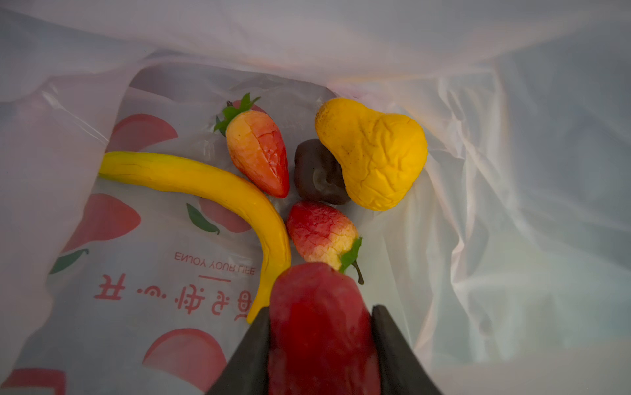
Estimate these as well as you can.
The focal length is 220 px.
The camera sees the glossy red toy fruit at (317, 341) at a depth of 3.1 inches.
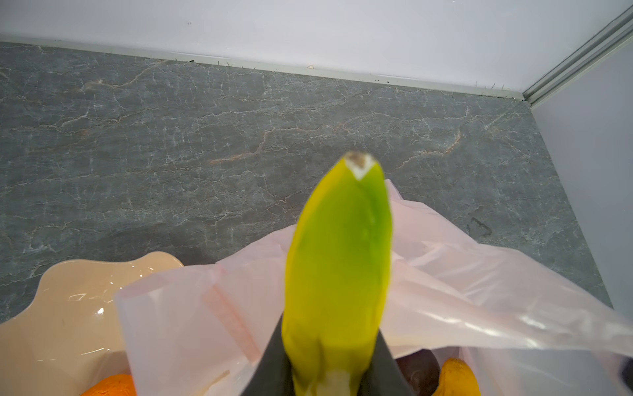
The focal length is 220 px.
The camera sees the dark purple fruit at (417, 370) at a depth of 10.2 inches.
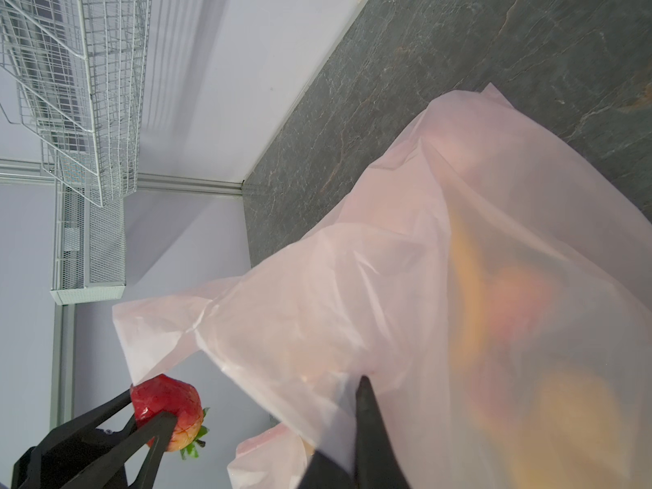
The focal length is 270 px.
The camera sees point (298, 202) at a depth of 21.4 inches.
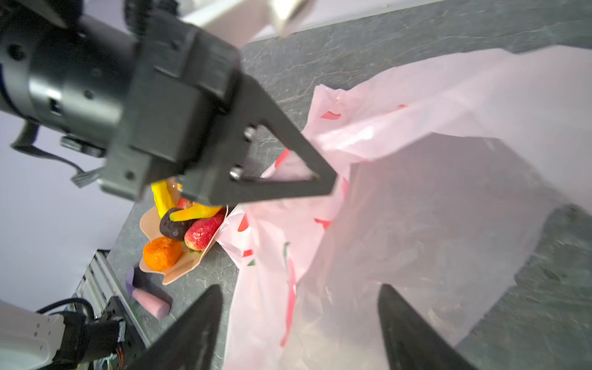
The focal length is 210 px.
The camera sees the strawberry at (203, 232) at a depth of 13.2 inches.
